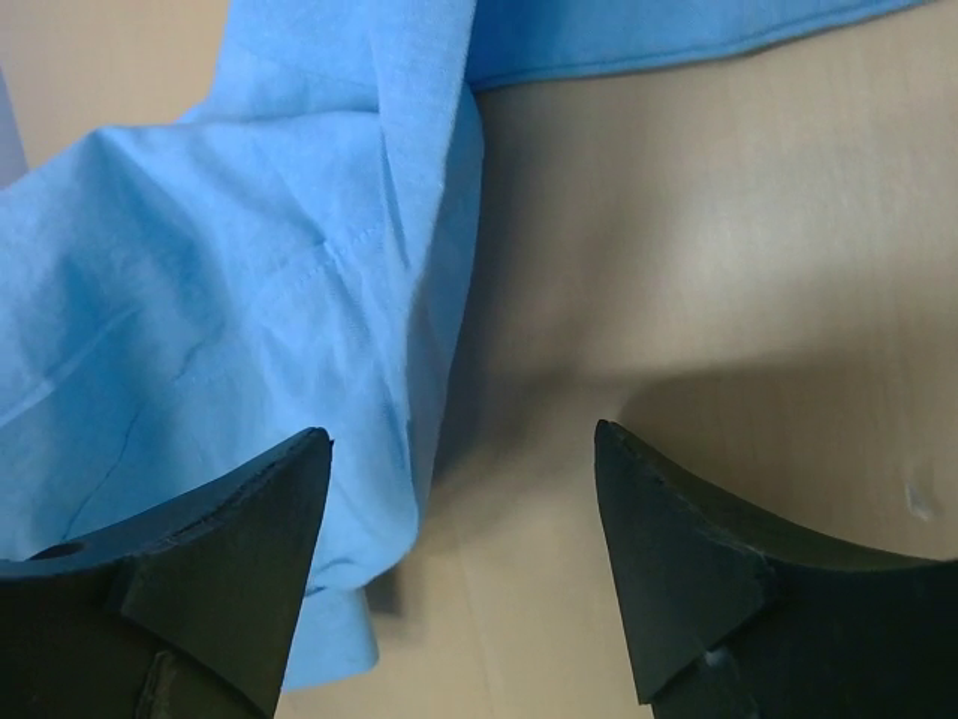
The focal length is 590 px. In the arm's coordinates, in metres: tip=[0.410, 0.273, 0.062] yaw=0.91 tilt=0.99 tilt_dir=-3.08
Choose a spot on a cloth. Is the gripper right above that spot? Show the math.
Cloth: pixel (315, 270)
Going straight down, the gripper lands at: (536, 416)
Gap right in the picture ≈ -0.075 m
Gap up in the picture ≈ 0.041 m
Picture right, in the arm's axes = (cos(yaw), sin(yaw)) = (cos(0.91), sin(0.91)) = (0.614, 0.790)
Picture up, in the arm's axes = (-sin(yaw), cos(yaw)) = (-0.790, 0.614)
Move = gap right × picture right + gap up × picture up = -0.075 × (0.614, 0.790) + 0.041 × (-0.790, 0.614) = (-0.078, -0.034) m
Target = tip + move = (0.410, 0.273) + (-0.078, -0.034) = (0.332, 0.239) m
Distance to move = √((-0.078)² + (-0.034)²) = 0.085 m
Lined up (within 0.02 m)? 0.085 ≥ 0.02, so no
